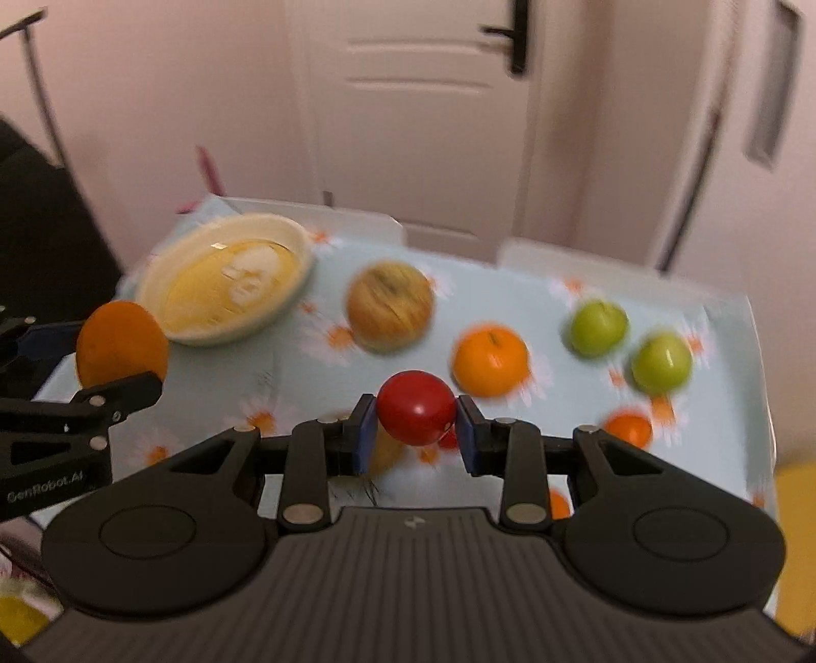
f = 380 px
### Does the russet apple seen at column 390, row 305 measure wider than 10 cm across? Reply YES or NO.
NO

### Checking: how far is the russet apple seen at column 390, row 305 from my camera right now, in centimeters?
The camera is 27.9 cm from the russet apple seen at column 390, row 305.

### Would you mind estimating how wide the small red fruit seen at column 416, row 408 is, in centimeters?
My estimate is 2.9 cm.

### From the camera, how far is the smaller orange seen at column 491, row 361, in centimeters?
It's roughly 26.1 cm from the lens.

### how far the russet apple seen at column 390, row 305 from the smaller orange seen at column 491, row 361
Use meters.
Around 0.083 m, point to point.

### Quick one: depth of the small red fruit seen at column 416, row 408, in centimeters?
About 12.7 cm from the camera.

